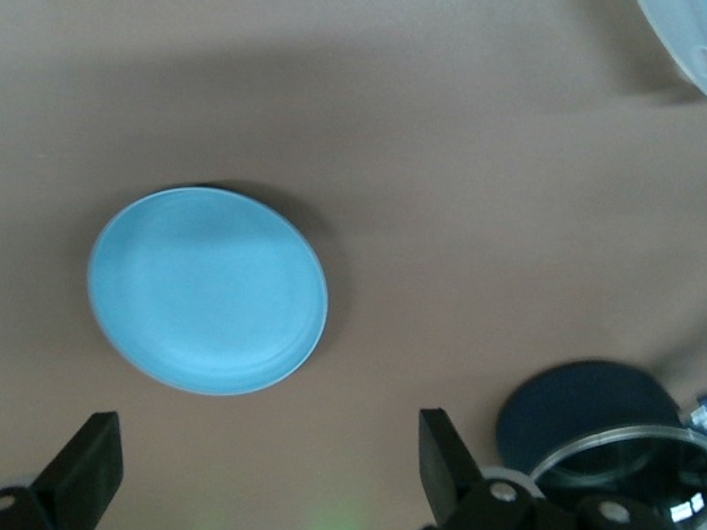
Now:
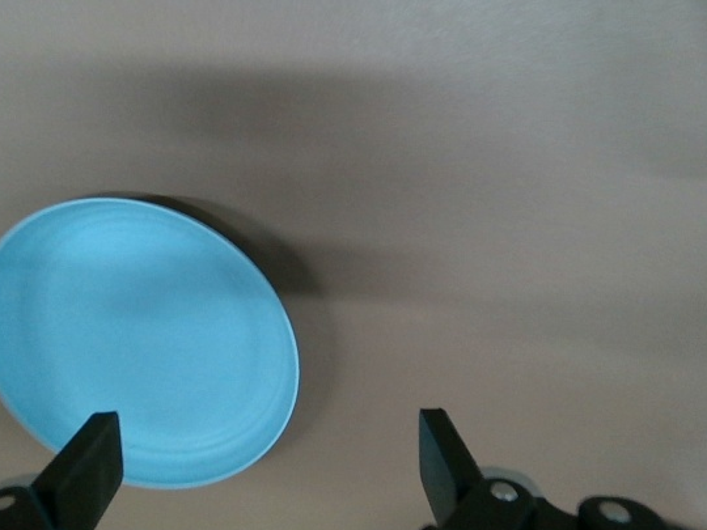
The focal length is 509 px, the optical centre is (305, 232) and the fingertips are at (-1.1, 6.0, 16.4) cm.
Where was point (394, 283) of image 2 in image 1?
[384, 215]
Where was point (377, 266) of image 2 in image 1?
[370, 204]
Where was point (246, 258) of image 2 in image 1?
[277, 214]
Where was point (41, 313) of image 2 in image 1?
[132, 280]
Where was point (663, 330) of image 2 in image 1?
[577, 223]
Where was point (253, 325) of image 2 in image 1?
[287, 265]
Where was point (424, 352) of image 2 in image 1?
[414, 264]
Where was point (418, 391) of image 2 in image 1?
[415, 295]
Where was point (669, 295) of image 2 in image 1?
[577, 196]
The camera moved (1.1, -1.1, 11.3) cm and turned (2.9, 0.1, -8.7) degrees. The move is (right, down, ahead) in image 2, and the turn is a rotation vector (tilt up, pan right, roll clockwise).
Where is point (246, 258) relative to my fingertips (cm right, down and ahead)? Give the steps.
In image 1: (277, 214)
Lens distortion: small
Without the rotation = (277, 214) rotated by (-2.9, -0.1, 8.7) degrees = (277, 236)
Disparity in x = 277 − 246 = 31 px
Pixels from centre = 277 − 305 = -28 px
Depth = (focal length × move right − pixels from centre × move ahead) ÷ disparity = (509 × 1.1 − (-28) × 11.3) ÷ 31 = (559.9 − (-316.4)) ÷ 31 = 876.3 ÷ 31 = 28.3 cm
Right of the camera = (x − centre x) × depth ÷ focal length = (246 − 305) × 28.3 ÷ 509 = -3.3 cm
Down from the camera = (y − centre y) × depth ÷ focal length = (258 − 232) × 28.3 ÷ 509 = 1.4 cm
Offset = (right, down, depth) − fingertips = (-3.3, 1.4, 28.3) − (-1.1, 6.0, 16.4) = (-2.2, -4.6, 11.9) cm
Between the fingers? no
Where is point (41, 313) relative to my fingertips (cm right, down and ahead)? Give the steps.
In image 1: (132, 280)
Lens distortion: small
Without the rotation = (132, 280) rotated by (-2.9, -0.1, 8.7) degrees = (123, 279)
Disparity in x = 123 − 41 = 82 px
Pixels from centre = 123 − 305 = -182 px
Depth = (focal length × move right − pixels from centre × move ahead) ÷ disparity = (509 × 1.1 − (-182) × 11.3) ÷ 82 = (559.9 − (-2056.6)) ÷ 82 = 2616.5 ÷ 82 = 31.9 cm
Right of the camera ≈ -16.7 cm
Down from the camera ≈ 5.2 cm
Offset = (right, down, depth) − fingertips = (-16.7, 5.2, 31.9) − (-1.1, 6.0, 16.4) = (-15.6, -0.8, 15.5) cm
Between the fingers? no
